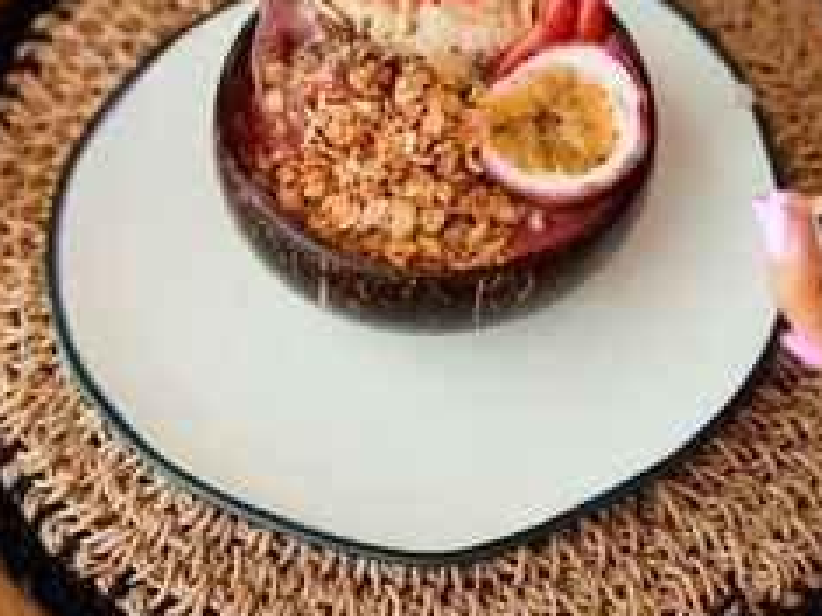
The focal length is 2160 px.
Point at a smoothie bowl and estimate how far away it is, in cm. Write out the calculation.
Pixel: (438, 134)
Opposite edges: (218, 176), (648, 89)
Span in the image = √((648 - 218)² + (176 - 89)²) = 439 px
Real span ≈ 14.6 cm
Depth = focal length × real span / span in the image = 2160 × 14.6 / 439 = 71.8 cm
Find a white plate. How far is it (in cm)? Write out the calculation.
Pixel: (414, 390)
Opposite edges: (57, 327), (771, 320)
Span in the image = √((771 - 57)² + (327 - 320)²) = 714 px
Real span ≈ 24.2 cm
Depth = focal length × real span / span in the image = 2160 × 24.2 / 714 = 73.2 cm
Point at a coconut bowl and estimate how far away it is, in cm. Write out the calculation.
Pixel: (407, 281)
Opposite edges: (229, 204), (610, 257)
Span in the image = √((610 - 229)² + (257 - 204)²) = 385 px
Real span ≈ 12.4 cm
Depth = focal length × real span / span in the image = 2160 × 12.4 / 385 = 69.6 cm
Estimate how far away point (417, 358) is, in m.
0.735
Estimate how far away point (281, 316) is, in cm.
74.2
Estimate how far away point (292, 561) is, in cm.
70.5
